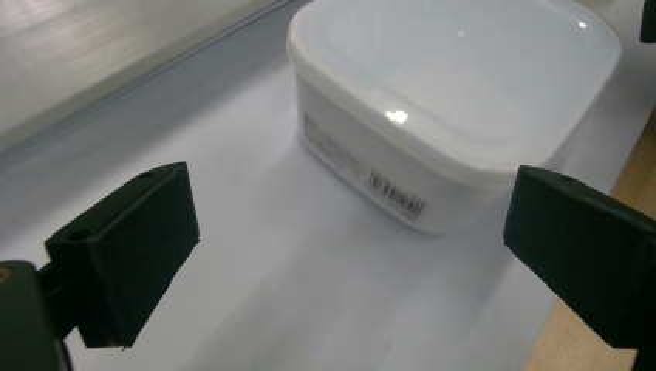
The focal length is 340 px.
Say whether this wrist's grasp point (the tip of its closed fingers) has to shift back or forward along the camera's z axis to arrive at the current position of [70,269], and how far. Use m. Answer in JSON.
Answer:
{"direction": "back", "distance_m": 0.052}

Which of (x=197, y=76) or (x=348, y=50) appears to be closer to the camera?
(x=348, y=50)

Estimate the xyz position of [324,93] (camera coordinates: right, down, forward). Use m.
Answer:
(-0.002, -0.036, 0.131)

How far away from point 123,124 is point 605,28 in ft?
0.78

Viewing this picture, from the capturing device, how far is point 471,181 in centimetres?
11.2

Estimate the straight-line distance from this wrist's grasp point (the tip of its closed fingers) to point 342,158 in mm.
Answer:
50

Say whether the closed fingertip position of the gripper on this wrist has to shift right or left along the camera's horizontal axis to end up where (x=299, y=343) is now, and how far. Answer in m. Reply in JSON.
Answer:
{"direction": "left", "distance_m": 0.021}

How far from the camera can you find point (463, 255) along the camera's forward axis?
0.16 metres

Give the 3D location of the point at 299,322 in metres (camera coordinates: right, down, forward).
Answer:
(-0.012, 0.056, 0.138)

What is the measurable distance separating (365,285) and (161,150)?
124 mm

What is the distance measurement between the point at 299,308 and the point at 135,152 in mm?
117

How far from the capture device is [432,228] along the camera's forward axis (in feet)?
0.50

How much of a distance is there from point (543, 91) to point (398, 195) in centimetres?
6.8

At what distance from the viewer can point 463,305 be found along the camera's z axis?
0.481 ft

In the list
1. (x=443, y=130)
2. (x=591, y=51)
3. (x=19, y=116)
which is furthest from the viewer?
(x=19, y=116)

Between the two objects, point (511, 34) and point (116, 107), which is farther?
point (116, 107)

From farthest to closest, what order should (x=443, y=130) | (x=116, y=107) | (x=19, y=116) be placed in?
(x=116, y=107), (x=19, y=116), (x=443, y=130)

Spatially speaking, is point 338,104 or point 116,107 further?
point 116,107

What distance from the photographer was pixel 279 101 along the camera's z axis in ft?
0.65

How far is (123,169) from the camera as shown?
16.8 centimetres

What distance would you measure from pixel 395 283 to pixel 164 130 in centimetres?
14.4

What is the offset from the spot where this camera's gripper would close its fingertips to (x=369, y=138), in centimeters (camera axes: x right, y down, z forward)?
(0.6, -2.1, 2.3)

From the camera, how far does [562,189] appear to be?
0.07 metres

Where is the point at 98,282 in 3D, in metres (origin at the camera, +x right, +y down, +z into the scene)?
(-0.042, 0.018, 0.061)

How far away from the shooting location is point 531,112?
121 millimetres

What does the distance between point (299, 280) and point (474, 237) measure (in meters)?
0.09

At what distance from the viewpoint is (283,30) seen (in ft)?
0.76
